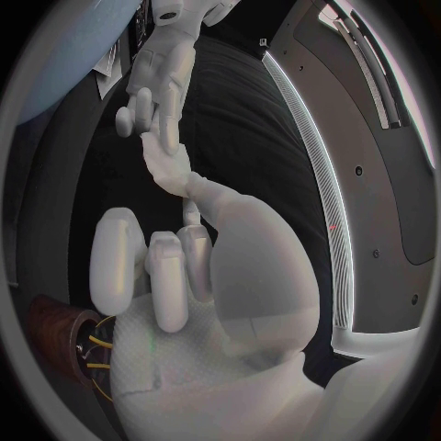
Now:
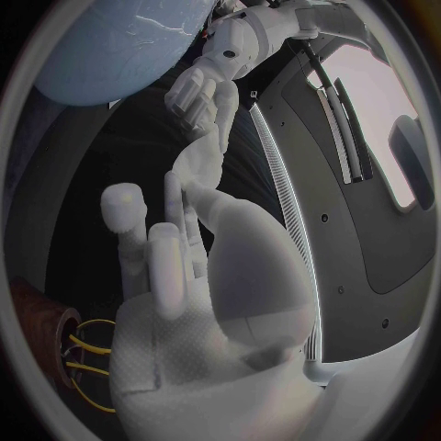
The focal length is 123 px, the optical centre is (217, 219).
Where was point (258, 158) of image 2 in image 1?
[279, 109]
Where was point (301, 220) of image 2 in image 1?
[334, 174]
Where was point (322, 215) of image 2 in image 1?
[355, 168]
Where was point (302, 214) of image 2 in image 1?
[334, 167]
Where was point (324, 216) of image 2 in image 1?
[358, 169]
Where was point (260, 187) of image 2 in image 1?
[285, 140]
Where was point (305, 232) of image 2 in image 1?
[338, 187]
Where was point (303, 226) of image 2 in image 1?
[336, 180]
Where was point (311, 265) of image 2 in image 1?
[346, 224]
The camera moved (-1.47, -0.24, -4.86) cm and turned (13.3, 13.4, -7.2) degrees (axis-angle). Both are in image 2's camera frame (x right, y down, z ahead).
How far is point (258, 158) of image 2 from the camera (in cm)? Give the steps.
Match in image 1: (279, 109)
Lens distortion: too large to triangulate
Depth by eye: about 162.8 cm
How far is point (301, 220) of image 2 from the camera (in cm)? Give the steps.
Match in image 1: (334, 174)
Lens distortion: too large to triangulate
Depth by eye: about 126.3 cm
